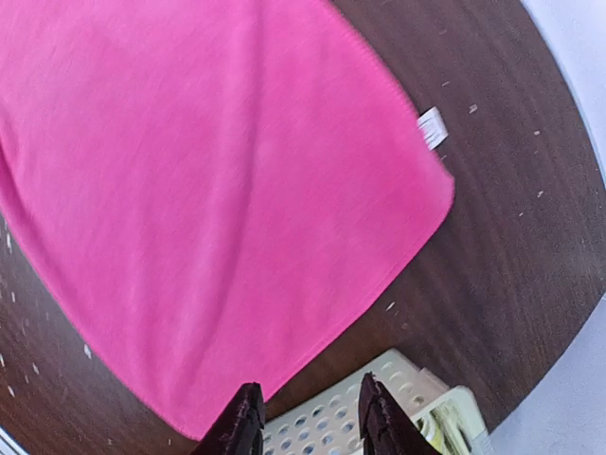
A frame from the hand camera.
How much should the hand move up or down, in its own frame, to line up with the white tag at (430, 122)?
up by 6.9 cm
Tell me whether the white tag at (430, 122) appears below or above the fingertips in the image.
above
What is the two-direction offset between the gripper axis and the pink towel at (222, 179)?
left by 5.6 cm, up by 3.5 cm
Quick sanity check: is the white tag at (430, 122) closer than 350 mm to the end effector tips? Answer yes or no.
yes
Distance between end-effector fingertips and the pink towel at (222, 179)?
14.5 cm
